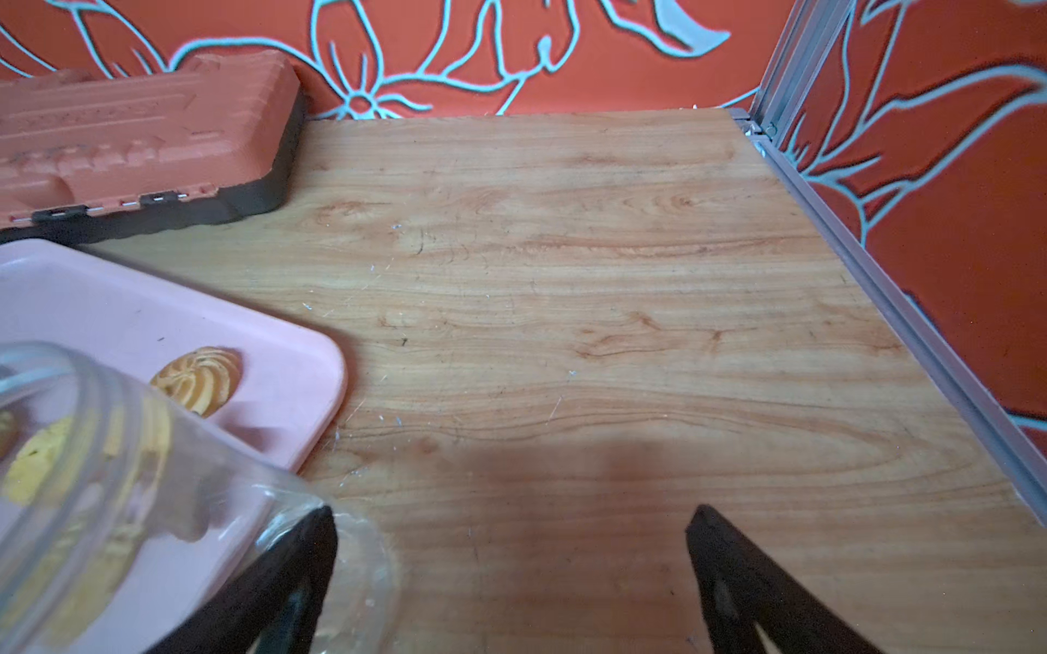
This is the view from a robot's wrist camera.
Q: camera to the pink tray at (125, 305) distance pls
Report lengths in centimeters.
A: 23.4 centimeters.
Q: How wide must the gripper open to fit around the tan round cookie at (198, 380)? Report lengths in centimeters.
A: 3.3 centimeters.
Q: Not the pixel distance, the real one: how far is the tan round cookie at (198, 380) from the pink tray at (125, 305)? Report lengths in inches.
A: 4.3 inches.
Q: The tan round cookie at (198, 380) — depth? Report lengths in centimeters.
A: 18.4 centimeters.
